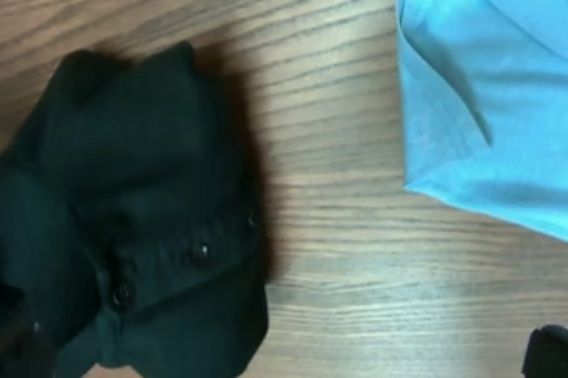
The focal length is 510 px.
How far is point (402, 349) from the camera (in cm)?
31.9
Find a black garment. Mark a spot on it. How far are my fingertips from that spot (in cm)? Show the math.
Where the fingertips would meet: pixel (287, 351), depth ~ 9.5 cm
Black garment: pixel (103, 217), depth ~ 27.0 cm
Ahead = object depth - fingertip depth = 27.0 - 9.5 = 17.5 cm
Right of the fingertips ~ -9.8 cm
Down from the fingertips ~ -0.8 cm
Distance = sqrt(ahead**2 + right**2 + down**2) = sqrt(17.5**2 + (-9.8)**2 + (-0.8)**2) = 20.1 cm
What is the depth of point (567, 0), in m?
0.222
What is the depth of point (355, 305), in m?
0.317
